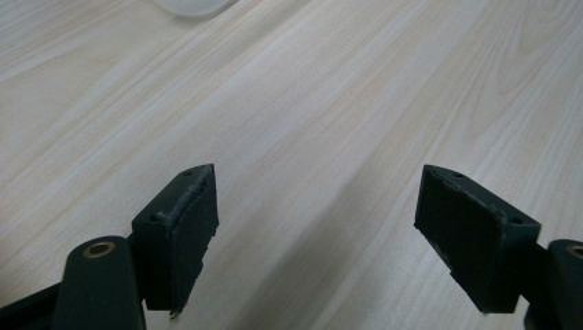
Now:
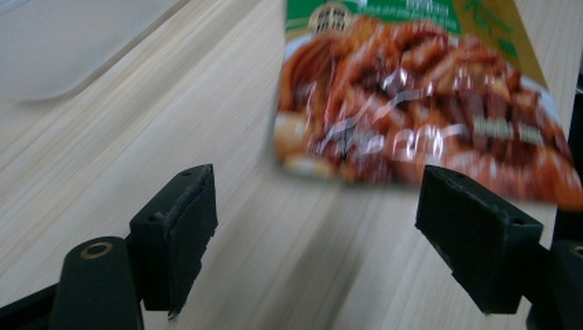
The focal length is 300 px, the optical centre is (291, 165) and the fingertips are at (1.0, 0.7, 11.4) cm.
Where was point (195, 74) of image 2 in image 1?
[302, 14]
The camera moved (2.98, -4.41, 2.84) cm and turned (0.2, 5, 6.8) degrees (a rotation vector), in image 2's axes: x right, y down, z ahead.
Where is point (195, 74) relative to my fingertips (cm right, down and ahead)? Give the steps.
Same point in image 1: (302, 14)
Lens distortion: small
With the camera's turn undone = (302, 14) rotated by (-0.2, -5, -6.8) degrees = (258, 16)
Parallax in x = 258 - 195 = 63 px
Pixels from centre = 258 - 291 = -33 px
Depth = (focal length × move right - pixels from centre × move ahead) / parallax = (300 × 2.98 - (-33) × 2.84) / 63 = (894 - (-93.72)) / 63 = 987.72 / 63 = 15.7 cm
Right of the camera = (x - centre x) × depth / focal length = (195 - 291) × 15.7 / 300 = -5.0 cm
Down from the camera = (y - centre y) × depth / focal length = (74 - 165) × 15.7 / 300 = -4.8 cm
From the fingertips = (right, down, depth) - fingertips = (-5.0, -4.8, 15.7) - (1.0, 0.7, 11.4) = (-6.0, -5.5, 4.3) cm
Would closing now pinch that exact spot? no
